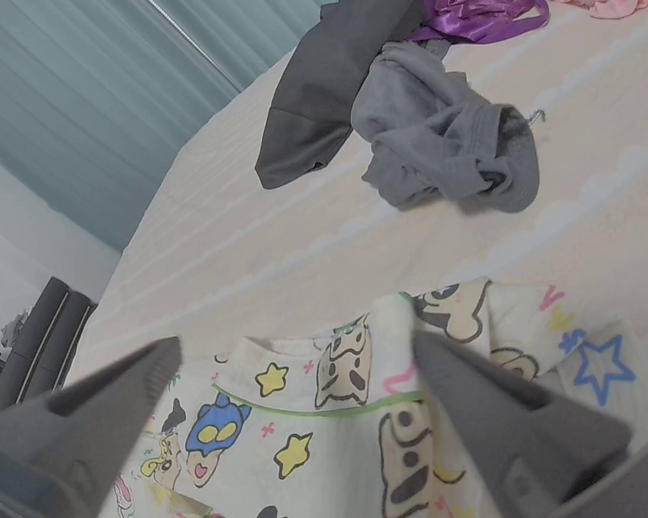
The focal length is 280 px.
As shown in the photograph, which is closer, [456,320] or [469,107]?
[456,320]

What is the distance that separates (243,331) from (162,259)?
0.317 meters

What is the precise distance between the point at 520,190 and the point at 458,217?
0.134 feet

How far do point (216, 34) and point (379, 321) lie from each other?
147.2cm

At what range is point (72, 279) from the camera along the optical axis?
1.561 m

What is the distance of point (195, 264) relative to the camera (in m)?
0.348

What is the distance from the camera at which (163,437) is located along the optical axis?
170mm

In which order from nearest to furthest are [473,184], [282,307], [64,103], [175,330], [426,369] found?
[426,369] → [473,184] → [282,307] → [175,330] → [64,103]

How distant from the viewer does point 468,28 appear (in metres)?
0.225

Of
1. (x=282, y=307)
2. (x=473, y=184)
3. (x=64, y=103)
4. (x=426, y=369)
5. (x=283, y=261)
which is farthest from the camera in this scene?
(x=64, y=103)

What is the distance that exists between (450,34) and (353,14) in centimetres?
11.9

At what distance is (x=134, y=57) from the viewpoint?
977 millimetres

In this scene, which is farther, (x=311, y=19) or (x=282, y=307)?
(x=311, y=19)

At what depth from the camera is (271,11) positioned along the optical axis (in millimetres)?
958

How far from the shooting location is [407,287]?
0.531ft

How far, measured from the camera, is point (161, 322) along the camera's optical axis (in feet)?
1.058

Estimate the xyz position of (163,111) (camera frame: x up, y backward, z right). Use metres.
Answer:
(0.778, -1.230, -0.870)

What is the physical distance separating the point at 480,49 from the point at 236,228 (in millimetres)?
339

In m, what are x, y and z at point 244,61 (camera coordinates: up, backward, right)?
(0.951, -1.111, -0.376)

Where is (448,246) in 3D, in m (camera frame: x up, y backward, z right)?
(0.005, -0.158, 0.072)

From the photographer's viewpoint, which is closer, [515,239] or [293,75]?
[515,239]

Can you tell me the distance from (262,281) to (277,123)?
18.0 cm

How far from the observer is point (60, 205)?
1520mm
